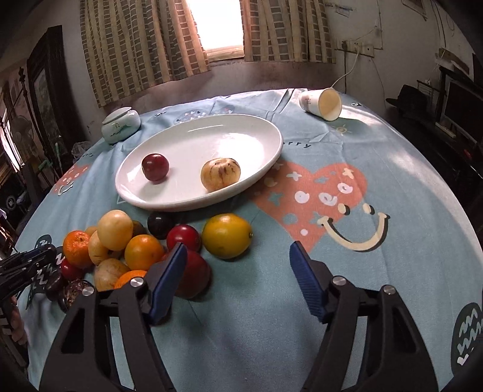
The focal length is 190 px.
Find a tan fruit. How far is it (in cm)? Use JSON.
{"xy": [220, 173], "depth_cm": 18.8}
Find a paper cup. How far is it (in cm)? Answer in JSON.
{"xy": [324, 104], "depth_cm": 31.6}
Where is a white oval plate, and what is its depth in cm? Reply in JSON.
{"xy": [252, 140], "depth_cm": 29.2}
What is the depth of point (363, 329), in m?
0.086
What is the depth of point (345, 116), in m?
0.334
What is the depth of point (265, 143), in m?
0.269
